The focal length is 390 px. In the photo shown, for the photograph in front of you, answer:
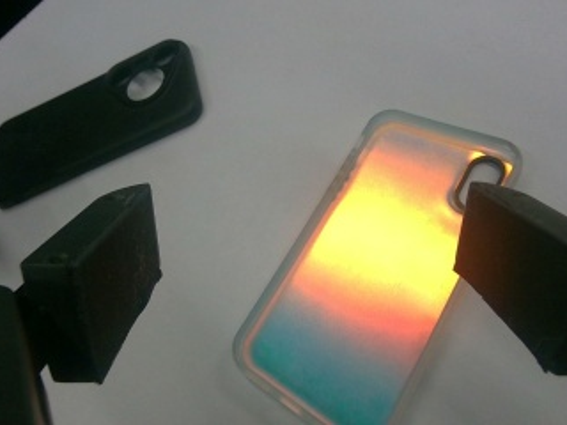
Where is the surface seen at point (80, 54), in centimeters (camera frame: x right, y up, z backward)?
(-17.3, 13.5, -32.5)

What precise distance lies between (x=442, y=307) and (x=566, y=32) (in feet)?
0.52

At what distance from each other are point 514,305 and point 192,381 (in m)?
0.15

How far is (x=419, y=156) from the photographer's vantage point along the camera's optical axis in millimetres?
193

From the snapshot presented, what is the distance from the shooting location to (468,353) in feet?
0.49

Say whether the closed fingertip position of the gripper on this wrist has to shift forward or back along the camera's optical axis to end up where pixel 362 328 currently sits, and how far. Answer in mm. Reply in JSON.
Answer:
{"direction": "forward", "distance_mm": 54}

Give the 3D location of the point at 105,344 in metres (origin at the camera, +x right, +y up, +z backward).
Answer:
(-0.034, -0.025, -0.073)

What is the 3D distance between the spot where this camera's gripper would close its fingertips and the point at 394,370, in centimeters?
8.1

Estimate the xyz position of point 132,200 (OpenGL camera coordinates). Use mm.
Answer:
(-34, 3, -86)

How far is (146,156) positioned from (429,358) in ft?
0.66

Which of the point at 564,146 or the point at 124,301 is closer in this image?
the point at 124,301

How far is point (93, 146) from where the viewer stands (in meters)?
0.25

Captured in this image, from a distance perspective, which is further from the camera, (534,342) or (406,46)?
(406,46)

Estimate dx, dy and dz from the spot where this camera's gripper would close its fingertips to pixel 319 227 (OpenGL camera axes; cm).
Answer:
(1.0, -0.1, -8.0)

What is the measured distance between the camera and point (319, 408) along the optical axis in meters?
0.16

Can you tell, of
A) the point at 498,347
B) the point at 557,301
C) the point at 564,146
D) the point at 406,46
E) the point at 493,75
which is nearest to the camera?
the point at 557,301

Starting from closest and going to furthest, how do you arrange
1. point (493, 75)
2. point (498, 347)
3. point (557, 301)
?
point (557, 301) < point (498, 347) < point (493, 75)

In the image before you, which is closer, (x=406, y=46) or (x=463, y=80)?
(x=463, y=80)

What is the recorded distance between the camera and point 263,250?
0.20 m

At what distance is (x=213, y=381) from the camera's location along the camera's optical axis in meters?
0.18

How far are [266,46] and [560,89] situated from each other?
0.564ft

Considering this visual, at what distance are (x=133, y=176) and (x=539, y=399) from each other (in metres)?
0.23

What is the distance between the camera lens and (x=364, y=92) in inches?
8.67

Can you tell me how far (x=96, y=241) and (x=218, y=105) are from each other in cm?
19.4

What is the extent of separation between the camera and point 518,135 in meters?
0.18

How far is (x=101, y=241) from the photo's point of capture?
0.07 meters

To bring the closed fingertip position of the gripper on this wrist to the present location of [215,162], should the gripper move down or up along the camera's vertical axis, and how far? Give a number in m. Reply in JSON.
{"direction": "up", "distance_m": 0.037}
